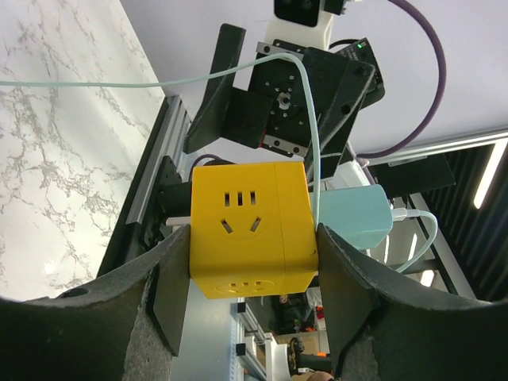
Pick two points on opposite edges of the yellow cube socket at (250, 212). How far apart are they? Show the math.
Real span ≈ 6.6 cm
Edge pixels: (248, 164), (255, 295)
Span in pixels = sqrt((255 - 248)^2 + (295 - 164)^2) = 131 px
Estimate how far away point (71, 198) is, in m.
0.338
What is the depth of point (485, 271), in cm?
349.8
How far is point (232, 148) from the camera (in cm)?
85.5
